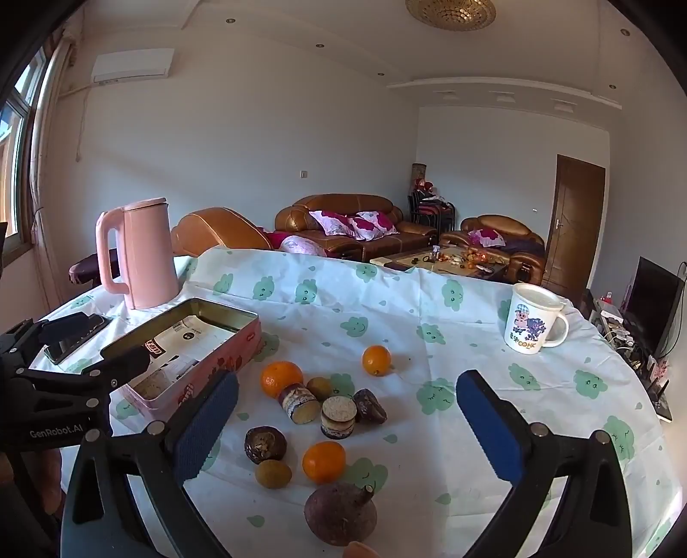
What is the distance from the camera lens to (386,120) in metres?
3.522

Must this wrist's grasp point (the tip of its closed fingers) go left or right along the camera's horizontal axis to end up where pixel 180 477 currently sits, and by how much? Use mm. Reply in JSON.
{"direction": "left", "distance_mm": 50}

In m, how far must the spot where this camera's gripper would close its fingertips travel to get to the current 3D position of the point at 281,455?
0.132

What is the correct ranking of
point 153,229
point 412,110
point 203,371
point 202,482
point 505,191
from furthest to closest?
point 412,110, point 505,191, point 153,229, point 203,371, point 202,482

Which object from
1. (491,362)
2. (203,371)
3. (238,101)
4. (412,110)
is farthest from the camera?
(412,110)

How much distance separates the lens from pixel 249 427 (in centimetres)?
22.6

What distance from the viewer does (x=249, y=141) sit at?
7.435 ft

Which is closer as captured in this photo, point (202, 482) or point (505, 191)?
point (202, 482)

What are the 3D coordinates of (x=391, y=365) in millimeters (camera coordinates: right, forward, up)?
(58, 335, -91)

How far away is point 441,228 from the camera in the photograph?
3927 millimetres

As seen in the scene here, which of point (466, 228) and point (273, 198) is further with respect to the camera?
point (466, 228)

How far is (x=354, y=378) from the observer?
0.310 meters

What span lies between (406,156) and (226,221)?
3835 millimetres

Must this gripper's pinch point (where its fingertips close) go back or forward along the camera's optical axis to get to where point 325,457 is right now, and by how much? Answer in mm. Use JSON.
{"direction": "forward", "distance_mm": 51}

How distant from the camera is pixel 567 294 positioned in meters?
3.134

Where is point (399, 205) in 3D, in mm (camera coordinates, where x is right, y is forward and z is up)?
(918, 4309, 1561)

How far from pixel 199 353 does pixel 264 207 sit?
2659 mm

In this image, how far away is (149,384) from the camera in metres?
0.248

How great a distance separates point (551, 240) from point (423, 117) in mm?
3157

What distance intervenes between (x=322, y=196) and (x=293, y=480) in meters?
3.112

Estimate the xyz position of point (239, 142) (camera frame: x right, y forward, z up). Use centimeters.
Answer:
(-109.0, 218.8, 155.9)

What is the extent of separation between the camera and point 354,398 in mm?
246

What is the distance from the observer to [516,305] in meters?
0.361

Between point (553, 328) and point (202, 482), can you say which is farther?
point (553, 328)

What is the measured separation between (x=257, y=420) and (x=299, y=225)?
8.373ft

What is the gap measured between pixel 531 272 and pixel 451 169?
233.4cm

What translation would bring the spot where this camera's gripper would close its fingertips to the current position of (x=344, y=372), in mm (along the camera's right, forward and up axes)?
(-4, 190, -59)
